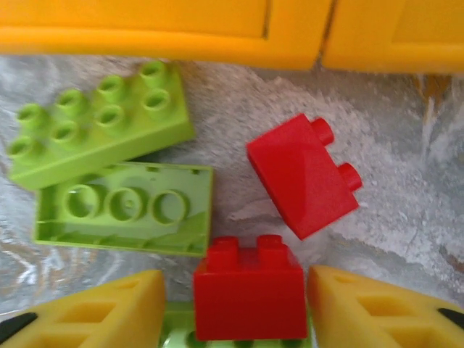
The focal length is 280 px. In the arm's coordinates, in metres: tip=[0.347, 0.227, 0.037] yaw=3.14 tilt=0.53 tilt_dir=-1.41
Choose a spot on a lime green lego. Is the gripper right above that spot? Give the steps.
Lime green lego: at (177, 331)
Going straight down, the gripper lands at: (236, 281)
Offset right in the image ≈ -0.022 m
Offset up in the image ≈ -0.020 m
Image right, in the arm's axes = (cos(yaw), sin(yaw)) = (cos(3.14), sin(3.14)) = (-1.000, 0.002)
Image up, in the arm's axes = (-sin(yaw), cos(yaw)) = (-0.002, -1.000)
Move = offset right × image right + offset up × image up = -0.022 × (-1.000, 0.002) + (-0.020) × (-0.002, -1.000) = (0.022, 0.020) m
Goal = tip + move = (0.347, 0.227) + (0.022, 0.020) = (0.369, 0.247) m
Distance to move = √(0.022² + 0.020²) = 0.030 m
Lined up (within 0.02 m)? 0.030 ≥ 0.02, so no
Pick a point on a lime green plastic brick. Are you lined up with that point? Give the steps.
Lime green plastic brick: at (134, 116)
Going straight down, the gripper lands at: (236, 281)
Offset right in the image ≈ -0.032 m
Offset up in the image ≈ 0.056 m
Image right, in the arm's axes = (cos(yaw), sin(yaw)) = (cos(3.14), sin(3.14)) = (-1.000, 0.002)
Image up, in the arm's axes = (-sin(yaw), cos(yaw)) = (-0.002, -1.000)
Move = offset right × image right + offset up × image up = -0.032 × (-1.000, 0.002) + 0.056 × (-0.002, -1.000) = (0.032, -0.056) m
Goal = tip + move = (0.347, 0.227) + (0.032, -0.056) = (0.379, 0.171) m
Distance to move = √(0.032² + (-0.056)²) = 0.064 m
Lined up (within 0.02 m)? 0.064 ≥ 0.02, so no
